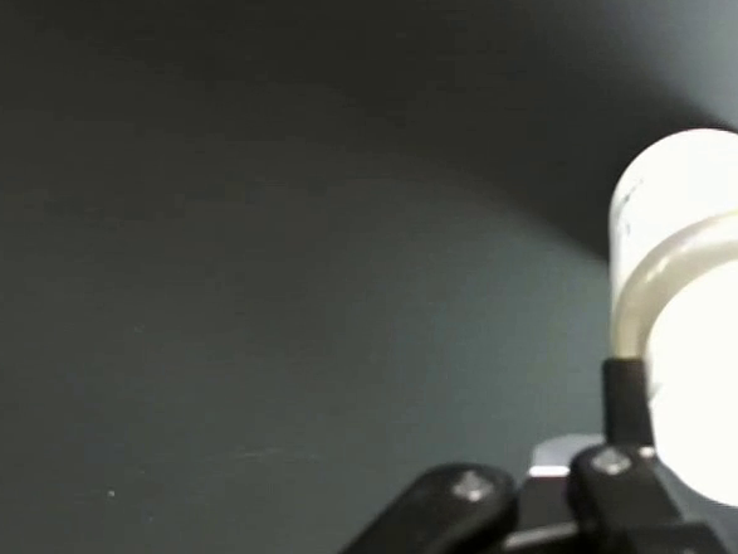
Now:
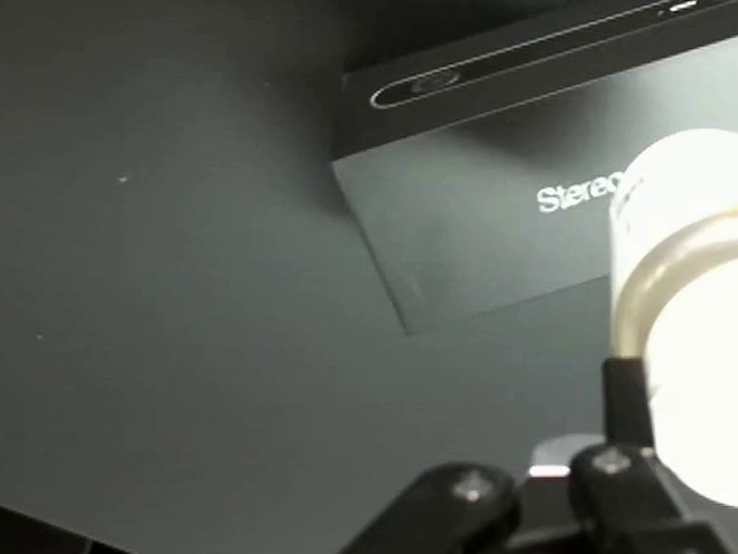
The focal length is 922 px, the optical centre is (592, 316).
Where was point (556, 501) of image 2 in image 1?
on the gripper
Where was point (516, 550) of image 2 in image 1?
on the gripper
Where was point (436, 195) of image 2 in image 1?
out of view
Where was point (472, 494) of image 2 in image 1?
on the gripper
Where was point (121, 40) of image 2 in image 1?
out of view
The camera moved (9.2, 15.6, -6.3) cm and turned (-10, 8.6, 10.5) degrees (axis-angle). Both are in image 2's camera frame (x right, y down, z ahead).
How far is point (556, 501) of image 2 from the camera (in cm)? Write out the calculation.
In image 1: it moves with the camera, so can't triangulate
Depth by eye ≈ 12.4 cm
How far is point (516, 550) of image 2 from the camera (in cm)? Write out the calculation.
In image 1: it moves with the camera, so can't triangulate
Depth by eye ≈ 11.5 cm
